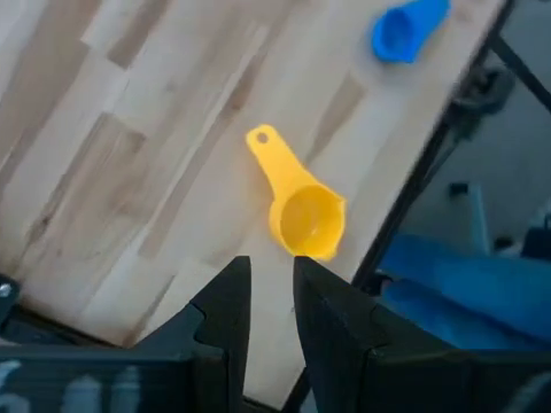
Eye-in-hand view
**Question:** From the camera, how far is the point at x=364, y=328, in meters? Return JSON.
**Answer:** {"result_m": 0.067}

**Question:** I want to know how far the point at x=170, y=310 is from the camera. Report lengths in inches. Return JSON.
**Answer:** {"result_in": 13.9}

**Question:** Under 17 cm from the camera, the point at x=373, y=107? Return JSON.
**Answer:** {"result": false}

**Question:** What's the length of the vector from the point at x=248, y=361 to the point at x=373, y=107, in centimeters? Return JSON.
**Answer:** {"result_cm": 30.9}

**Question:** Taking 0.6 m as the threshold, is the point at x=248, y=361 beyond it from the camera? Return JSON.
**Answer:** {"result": false}

